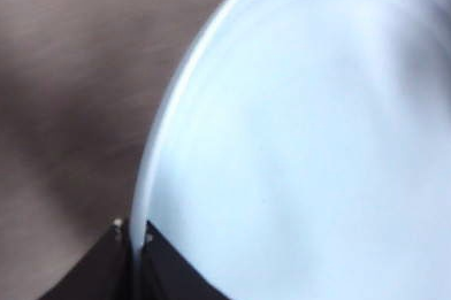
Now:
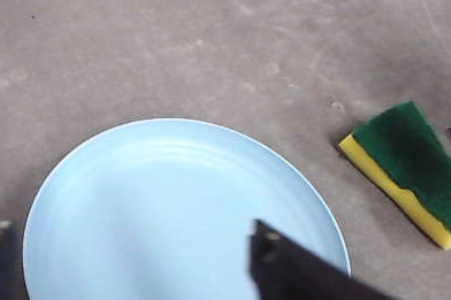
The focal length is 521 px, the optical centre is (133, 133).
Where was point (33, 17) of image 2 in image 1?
out of view
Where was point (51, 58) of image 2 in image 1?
out of view
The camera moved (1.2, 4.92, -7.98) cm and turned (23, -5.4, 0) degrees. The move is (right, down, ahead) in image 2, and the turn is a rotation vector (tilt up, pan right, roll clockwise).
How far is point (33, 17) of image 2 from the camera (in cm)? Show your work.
In image 1: out of view, so can't triangulate
Depth ~ 48.9 cm
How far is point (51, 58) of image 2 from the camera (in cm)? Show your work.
In image 1: out of view, so can't triangulate
Depth ~ 45.6 cm
